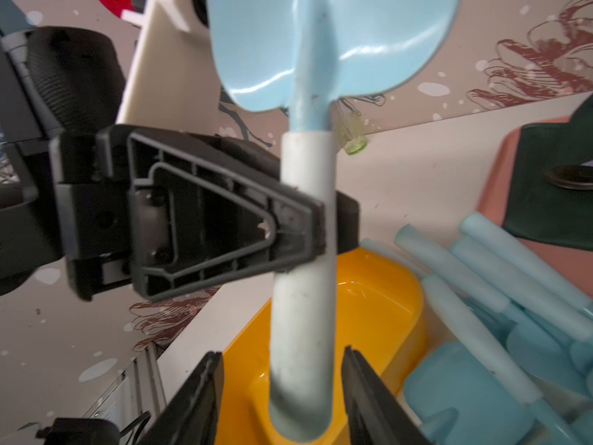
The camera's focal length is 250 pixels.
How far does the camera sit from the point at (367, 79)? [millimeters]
Around 69 mm.
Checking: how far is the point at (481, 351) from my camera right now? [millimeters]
Around 212 mm.
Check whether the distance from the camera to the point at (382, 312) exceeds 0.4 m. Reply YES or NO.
NO
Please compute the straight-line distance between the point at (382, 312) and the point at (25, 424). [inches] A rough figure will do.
Somewhere around 26 in.
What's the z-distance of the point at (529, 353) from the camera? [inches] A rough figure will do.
The camera is 8 in from the point at (529, 353).
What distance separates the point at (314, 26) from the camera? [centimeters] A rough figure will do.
Depth: 7 cm.
